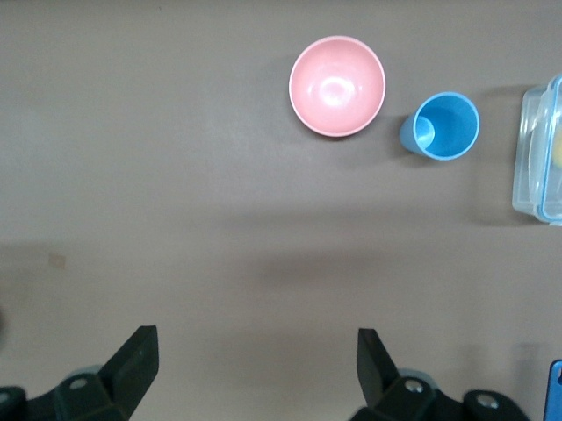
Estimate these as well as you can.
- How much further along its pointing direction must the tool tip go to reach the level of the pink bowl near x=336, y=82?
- 37.2 cm.
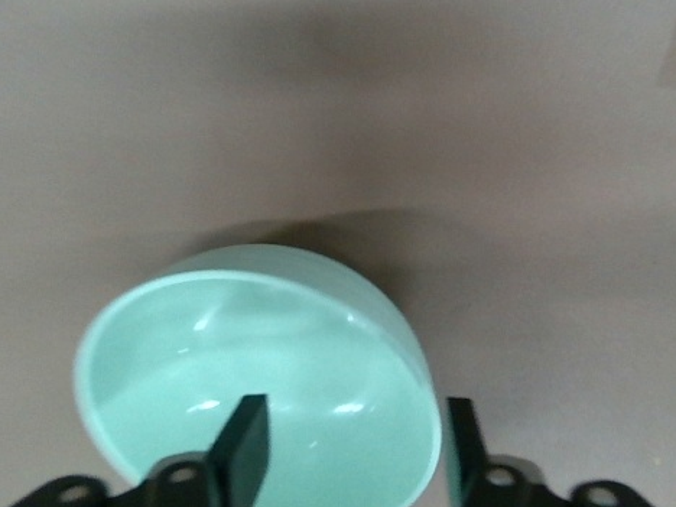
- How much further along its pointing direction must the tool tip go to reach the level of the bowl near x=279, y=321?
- 7.6 cm.
